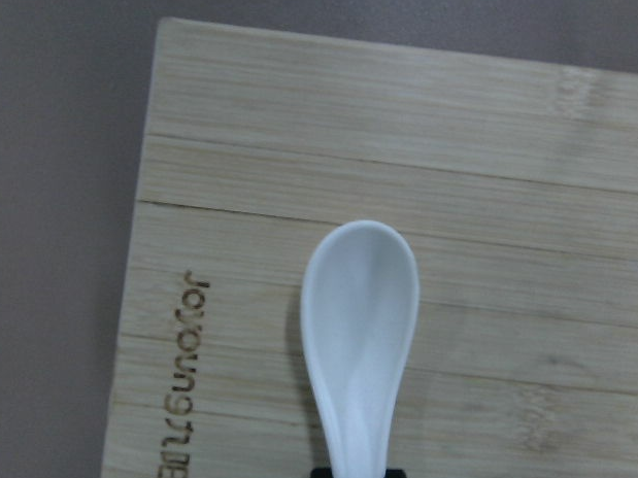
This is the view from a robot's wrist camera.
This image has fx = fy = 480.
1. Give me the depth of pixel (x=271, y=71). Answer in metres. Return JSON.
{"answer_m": 0.160}
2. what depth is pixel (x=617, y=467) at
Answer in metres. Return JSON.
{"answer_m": 0.159}
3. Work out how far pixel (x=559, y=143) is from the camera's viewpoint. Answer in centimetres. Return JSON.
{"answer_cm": 16.1}
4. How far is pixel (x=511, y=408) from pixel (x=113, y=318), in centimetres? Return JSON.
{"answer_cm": 14.1}
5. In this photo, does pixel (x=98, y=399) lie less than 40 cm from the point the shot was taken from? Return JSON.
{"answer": true}
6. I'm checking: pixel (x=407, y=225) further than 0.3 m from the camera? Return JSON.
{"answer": false}
